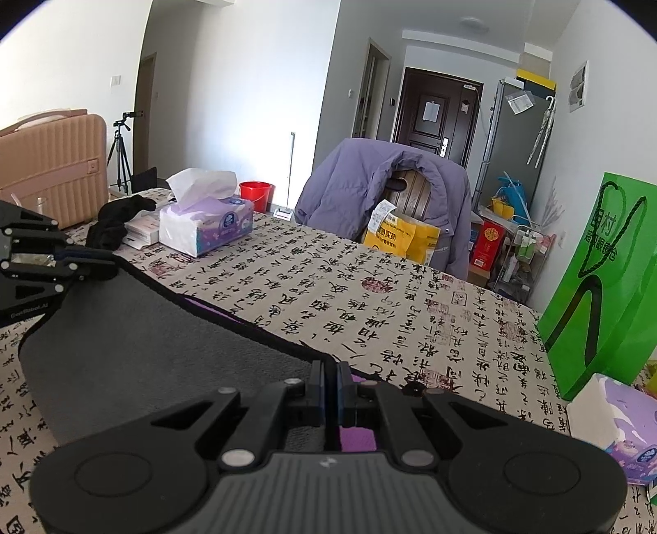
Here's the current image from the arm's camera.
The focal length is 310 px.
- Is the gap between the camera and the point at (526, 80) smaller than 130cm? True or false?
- false
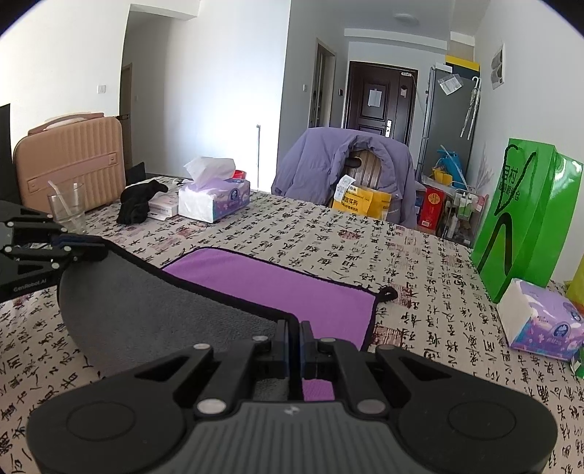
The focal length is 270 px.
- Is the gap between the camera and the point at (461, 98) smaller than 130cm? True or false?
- false
